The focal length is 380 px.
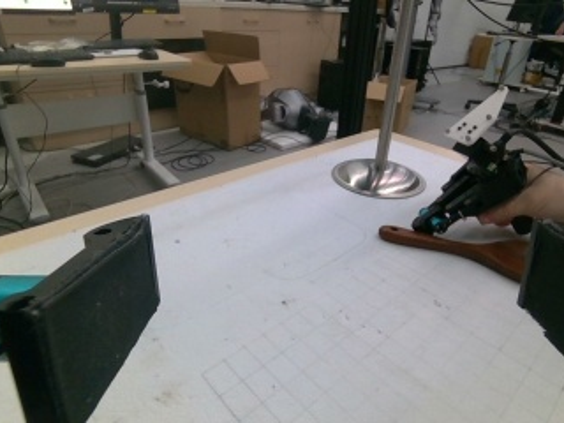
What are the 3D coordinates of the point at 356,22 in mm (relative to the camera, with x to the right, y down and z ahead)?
(327, -824, 1636)

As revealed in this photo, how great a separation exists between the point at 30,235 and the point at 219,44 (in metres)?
2.245

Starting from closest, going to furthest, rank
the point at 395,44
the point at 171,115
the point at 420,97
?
the point at 395,44
the point at 171,115
the point at 420,97

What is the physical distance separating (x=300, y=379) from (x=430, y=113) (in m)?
3.539

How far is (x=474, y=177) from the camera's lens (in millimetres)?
435

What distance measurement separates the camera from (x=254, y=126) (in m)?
2.412

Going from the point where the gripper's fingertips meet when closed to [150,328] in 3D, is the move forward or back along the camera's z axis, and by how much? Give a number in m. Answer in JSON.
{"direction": "forward", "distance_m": 0.210}

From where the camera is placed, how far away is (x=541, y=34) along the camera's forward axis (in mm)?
3255

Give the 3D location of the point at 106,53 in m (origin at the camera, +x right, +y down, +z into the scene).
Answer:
(-0.708, -0.639, 1.564)

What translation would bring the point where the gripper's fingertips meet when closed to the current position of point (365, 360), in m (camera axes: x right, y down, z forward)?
(0.051, 0.111, 0.186)

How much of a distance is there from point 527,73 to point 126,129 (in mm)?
3727

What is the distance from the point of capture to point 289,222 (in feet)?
1.581

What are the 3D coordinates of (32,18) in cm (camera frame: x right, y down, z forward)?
(-124.1, -96.3, 193.8)

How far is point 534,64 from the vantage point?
3586mm

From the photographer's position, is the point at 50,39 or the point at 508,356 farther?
the point at 50,39

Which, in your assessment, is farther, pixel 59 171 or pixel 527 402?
pixel 59 171

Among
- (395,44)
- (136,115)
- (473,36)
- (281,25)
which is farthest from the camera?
(473,36)

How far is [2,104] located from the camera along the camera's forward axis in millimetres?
1618

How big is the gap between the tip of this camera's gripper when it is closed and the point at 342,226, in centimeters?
37.0

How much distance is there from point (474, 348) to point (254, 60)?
2260mm

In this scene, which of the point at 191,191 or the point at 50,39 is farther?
the point at 50,39

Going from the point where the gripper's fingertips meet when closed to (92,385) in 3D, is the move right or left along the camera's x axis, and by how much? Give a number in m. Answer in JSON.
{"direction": "left", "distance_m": 0.047}

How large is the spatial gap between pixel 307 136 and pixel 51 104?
1452 mm

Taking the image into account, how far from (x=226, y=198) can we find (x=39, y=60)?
1.218m

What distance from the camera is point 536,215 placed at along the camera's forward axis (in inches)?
16.31

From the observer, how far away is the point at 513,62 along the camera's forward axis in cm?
359.0

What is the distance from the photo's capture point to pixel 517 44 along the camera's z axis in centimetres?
351.3
